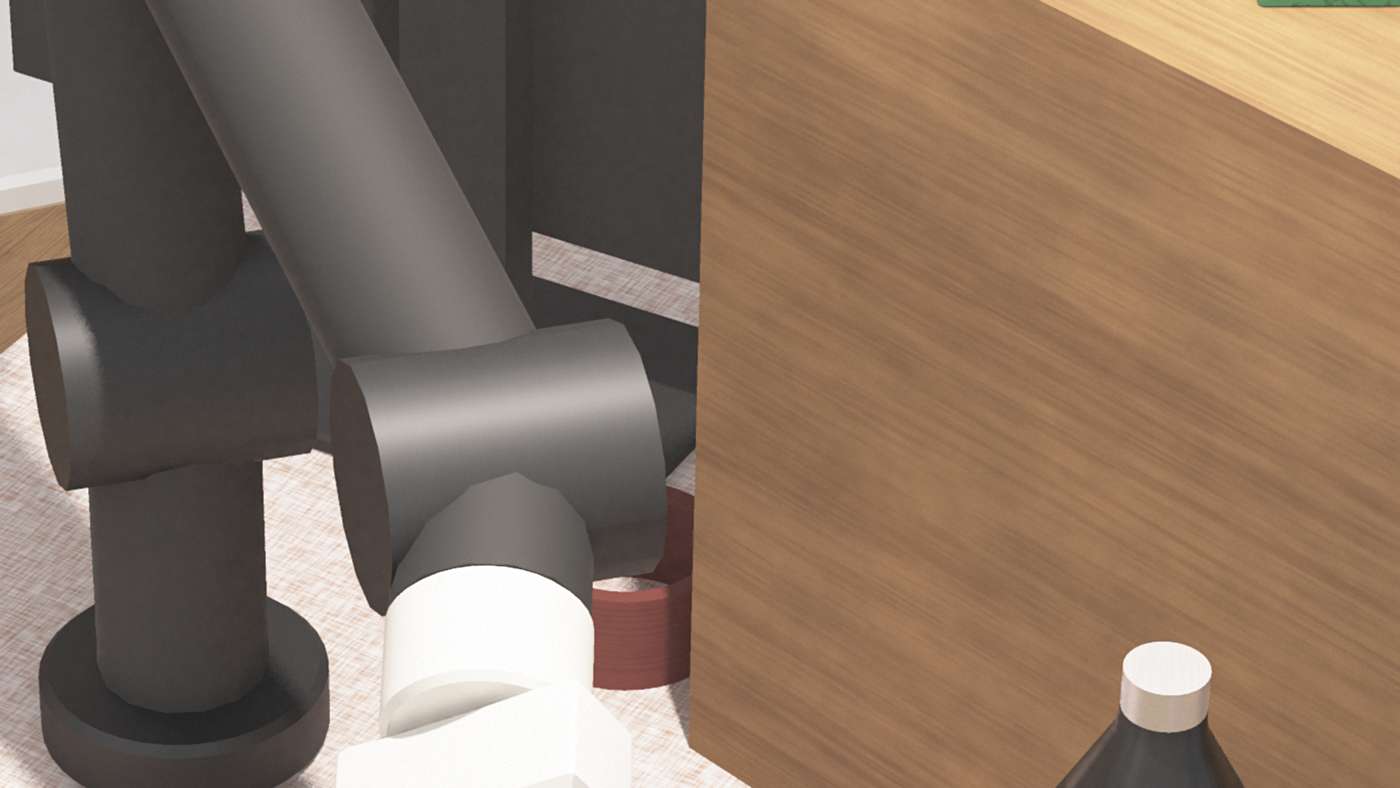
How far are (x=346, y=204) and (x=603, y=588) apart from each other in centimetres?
45.6

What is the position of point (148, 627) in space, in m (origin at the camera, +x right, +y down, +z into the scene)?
(-0.230, 0.097, 2.152)

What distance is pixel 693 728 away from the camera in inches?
87.04

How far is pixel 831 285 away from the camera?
2.025 meters

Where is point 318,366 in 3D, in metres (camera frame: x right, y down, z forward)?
(-0.180, -0.013, 2.437)

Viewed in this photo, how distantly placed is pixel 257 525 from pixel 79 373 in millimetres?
127

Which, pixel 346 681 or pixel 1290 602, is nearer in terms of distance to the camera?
pixel 1290 602

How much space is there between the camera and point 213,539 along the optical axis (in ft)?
6.990

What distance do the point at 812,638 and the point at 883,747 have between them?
2.10 inches

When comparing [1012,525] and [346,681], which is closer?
[1012,525]

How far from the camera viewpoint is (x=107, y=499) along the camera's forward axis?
83.73 inches

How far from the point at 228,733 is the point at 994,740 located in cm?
33.1

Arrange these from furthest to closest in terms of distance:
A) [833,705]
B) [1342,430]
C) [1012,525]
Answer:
1. [833,705]
2. [1012,525]
3. [1342,430]

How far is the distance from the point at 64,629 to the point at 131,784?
0.090 metres

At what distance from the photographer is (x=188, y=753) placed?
2156mm

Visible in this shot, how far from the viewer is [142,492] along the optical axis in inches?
83.19

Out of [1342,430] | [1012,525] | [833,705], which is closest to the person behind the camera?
[1342,430]

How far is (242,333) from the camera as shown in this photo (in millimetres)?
2078

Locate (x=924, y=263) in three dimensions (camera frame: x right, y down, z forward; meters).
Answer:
(0.086, -0.050, 1.978)

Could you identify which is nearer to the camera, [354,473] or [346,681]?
[354,473]

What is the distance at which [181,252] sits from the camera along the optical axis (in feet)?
6.788

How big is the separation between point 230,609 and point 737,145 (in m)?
0.308

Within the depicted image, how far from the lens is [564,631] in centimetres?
180.7
